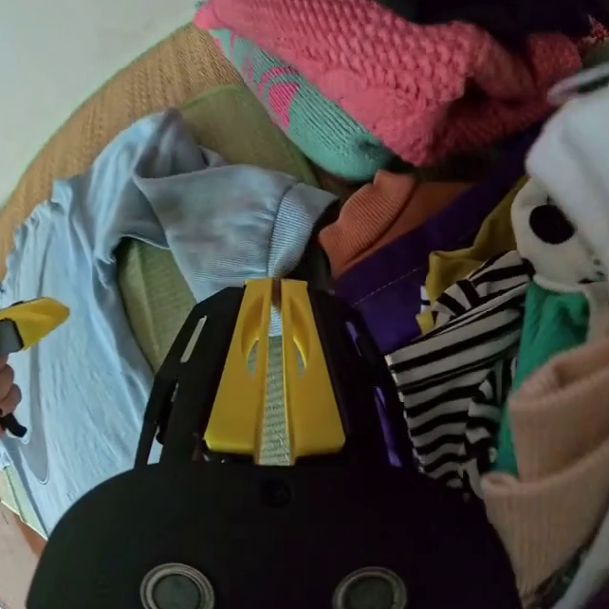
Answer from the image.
| measured depth of the spot at pixel <219, 124> | 11.4in |
| measured depth of the spot at pixel <233, 439> | 2.4in |
| measured depth of the spot at pixel <56, 291> | 13.3in |
| measured depth of the spot at pixel <191, 149> | 10.8in |
